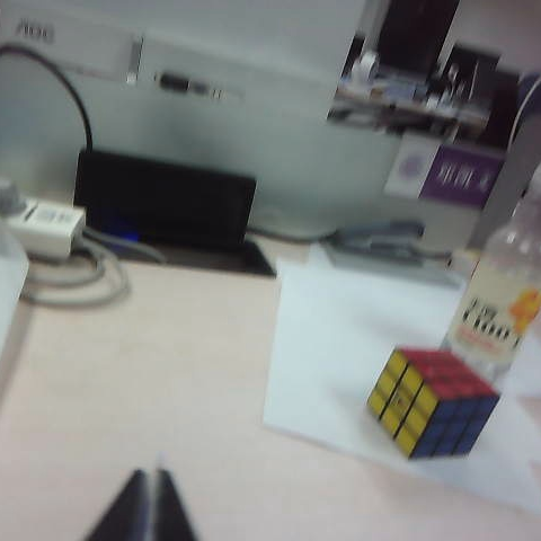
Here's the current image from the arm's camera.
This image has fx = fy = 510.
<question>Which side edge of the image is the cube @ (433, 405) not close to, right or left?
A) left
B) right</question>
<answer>A) left</answer>
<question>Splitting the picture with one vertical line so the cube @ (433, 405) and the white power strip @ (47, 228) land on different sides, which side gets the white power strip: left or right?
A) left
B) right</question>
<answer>A) left</answer>
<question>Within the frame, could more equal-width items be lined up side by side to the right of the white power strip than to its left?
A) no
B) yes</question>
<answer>B) yes</answer>
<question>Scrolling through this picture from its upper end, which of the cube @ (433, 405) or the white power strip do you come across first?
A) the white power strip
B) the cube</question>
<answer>A) the white power strip</answer>
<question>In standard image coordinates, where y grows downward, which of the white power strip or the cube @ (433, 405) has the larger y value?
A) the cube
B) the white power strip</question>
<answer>A) the cube</answer>
